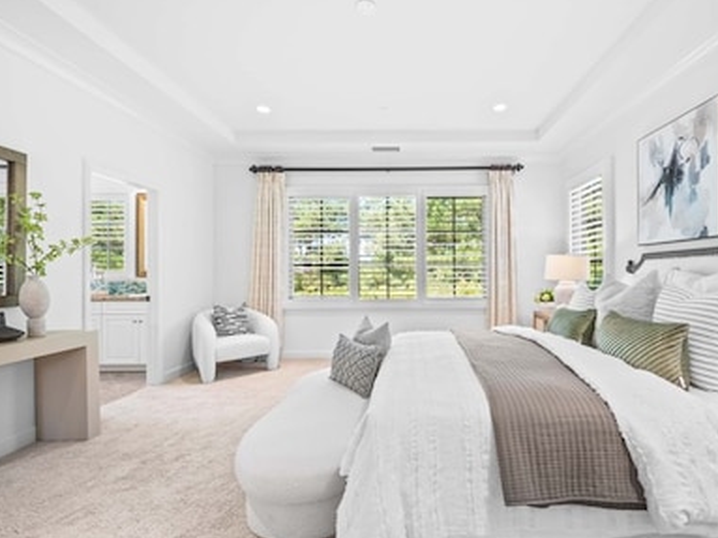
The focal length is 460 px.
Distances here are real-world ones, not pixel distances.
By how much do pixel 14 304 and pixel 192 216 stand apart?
251cm

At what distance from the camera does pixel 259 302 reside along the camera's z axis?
584 cm

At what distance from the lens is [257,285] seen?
5848 mm

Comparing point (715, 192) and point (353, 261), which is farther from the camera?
point (353, 261)

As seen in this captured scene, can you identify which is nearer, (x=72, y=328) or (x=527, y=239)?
(x=72, y=328)

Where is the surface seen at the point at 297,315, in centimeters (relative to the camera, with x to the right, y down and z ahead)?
(-75, 60, 598)

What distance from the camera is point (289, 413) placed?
2303 mm

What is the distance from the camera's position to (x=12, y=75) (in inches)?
123

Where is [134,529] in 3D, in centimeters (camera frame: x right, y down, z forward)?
(-98, 115, 215)

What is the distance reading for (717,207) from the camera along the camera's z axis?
2.63 meters

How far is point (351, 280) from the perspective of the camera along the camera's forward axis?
235 inches

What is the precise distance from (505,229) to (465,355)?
338 centimetres

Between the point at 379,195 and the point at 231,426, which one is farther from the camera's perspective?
the point at 379,195

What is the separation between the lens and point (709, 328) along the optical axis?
6.31 ft

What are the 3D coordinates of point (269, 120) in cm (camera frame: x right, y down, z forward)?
(-91, -157, 495)

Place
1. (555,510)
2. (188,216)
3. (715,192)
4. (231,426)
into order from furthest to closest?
(188,216) → (231,426) → (715,192) → (555,510)

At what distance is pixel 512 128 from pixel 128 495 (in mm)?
4705

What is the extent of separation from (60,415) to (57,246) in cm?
115

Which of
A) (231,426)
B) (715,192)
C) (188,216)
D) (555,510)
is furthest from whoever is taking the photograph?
(188,216)

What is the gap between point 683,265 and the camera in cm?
296

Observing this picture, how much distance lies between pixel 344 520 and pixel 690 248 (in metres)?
2.86

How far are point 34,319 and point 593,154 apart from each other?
16.3 ft

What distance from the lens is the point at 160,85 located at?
12.5ft
